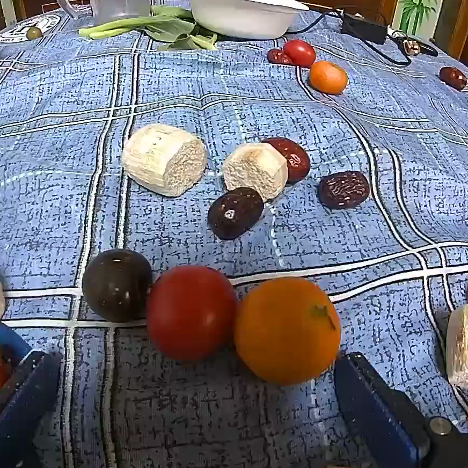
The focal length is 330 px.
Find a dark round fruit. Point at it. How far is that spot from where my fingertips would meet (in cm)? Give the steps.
Where the fingertips would meet: pixel (196, 343), depth ≈ 13.1 cm
Dark round fruit: pixel (117, 292), depth ≈ 11.1 cm
Ahead = object depth - fingertip depth = 11.1 - 13.1 = -2.0 cm
Right of the fingertips ≈ -2.7 cm
Down from the fingertips ≈ -2.3 cm
Total distance = √(ahead² + right² + down²) = √((-2.0)² + (-2.7)² + (-2.3)²) = 4.1 cm
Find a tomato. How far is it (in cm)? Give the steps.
Pixel: (191, 311)
Edge pixels: (186, 360), (196, 265)
Size in the image = √((196 - 186)² + (360 - 265)²) = 96 px
Real size ≈ 3.1 cm
Depth = focal length · real size / size in the image = 330 · 3.1 / 96 = 10.7 cm
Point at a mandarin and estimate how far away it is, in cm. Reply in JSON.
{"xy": [286, 328], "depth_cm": 9.1}
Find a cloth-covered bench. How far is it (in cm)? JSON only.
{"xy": [253, 111], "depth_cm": 19.9}
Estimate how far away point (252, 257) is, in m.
0.139
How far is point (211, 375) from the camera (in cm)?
10.8
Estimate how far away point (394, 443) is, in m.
0.062
